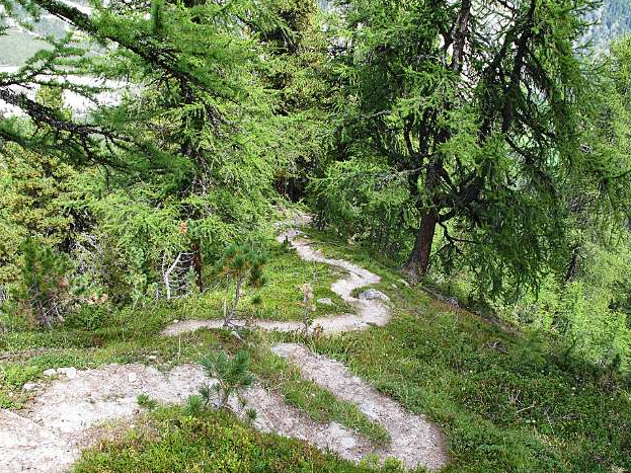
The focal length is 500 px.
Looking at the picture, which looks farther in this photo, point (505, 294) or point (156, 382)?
point (505, 294)

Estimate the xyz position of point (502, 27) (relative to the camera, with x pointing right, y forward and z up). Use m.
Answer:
(5.26, 14.34, 5.86)

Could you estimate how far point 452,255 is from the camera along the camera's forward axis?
18.2 m

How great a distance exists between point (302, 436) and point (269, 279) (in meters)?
9.06

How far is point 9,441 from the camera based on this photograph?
5.76 metres

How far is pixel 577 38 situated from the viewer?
13044 millimetres

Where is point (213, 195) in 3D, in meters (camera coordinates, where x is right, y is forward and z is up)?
(-2.75, 13.40, 1.08)

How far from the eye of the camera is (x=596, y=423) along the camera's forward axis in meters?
8.95

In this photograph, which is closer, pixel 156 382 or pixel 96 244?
pixel 156 382

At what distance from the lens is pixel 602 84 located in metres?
13.7

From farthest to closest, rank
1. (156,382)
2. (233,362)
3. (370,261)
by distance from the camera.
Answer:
(370,261), (156,382), (233,362)

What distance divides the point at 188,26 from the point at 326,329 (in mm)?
9518

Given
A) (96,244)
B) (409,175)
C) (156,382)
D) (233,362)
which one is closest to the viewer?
(233,362)

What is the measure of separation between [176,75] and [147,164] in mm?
1491

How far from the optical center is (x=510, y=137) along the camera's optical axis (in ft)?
47.7

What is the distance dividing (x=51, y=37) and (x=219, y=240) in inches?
400

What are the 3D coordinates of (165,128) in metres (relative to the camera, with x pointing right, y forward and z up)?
(-3.83, 12.77, 2.76)

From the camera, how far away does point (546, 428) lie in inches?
342

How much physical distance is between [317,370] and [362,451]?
9.06ft

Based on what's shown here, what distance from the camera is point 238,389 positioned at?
24.8ft

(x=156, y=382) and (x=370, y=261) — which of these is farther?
(x=370, y=261)

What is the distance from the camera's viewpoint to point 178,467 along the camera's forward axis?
5648mm

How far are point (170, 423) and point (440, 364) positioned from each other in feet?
22.2
